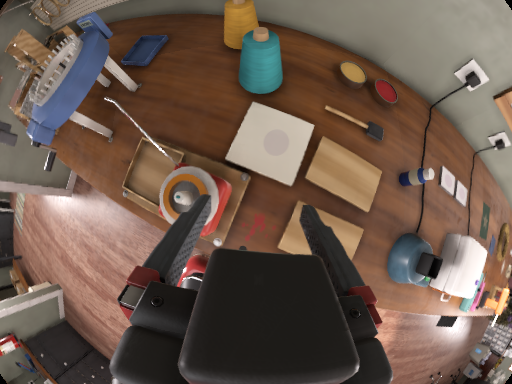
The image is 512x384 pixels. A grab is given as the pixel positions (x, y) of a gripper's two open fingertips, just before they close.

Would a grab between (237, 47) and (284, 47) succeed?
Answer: Yes

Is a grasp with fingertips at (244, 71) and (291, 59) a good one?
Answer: No

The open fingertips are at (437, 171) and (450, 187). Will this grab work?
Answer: No

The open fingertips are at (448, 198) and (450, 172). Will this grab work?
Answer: Yes

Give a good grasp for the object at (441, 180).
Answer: [[442, 193], [446, 167]]

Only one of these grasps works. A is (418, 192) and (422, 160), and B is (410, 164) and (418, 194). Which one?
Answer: A

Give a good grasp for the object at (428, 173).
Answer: [[418, 163], [422, 188]]

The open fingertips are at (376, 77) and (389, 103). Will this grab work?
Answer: No

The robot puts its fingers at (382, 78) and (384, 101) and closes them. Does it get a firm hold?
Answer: No

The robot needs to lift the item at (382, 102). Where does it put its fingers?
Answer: [[370, 82], [393, 107]]

